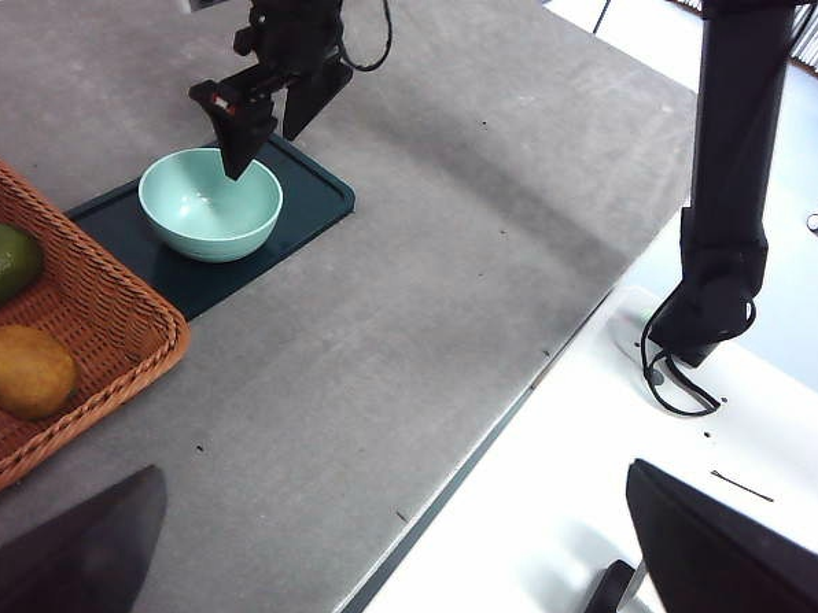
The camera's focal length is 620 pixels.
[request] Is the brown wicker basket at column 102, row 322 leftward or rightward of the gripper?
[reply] left
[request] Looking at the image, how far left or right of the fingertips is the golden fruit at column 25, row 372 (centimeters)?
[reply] 25.1 left
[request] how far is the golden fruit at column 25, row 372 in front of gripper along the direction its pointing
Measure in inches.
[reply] 10.9
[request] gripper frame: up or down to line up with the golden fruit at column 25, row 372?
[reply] down
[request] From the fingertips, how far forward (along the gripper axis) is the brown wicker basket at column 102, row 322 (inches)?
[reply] 14.2
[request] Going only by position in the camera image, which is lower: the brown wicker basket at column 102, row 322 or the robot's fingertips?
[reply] the robot's fingertips
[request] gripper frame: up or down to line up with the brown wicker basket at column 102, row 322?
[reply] down
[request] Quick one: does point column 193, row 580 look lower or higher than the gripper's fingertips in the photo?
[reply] lower
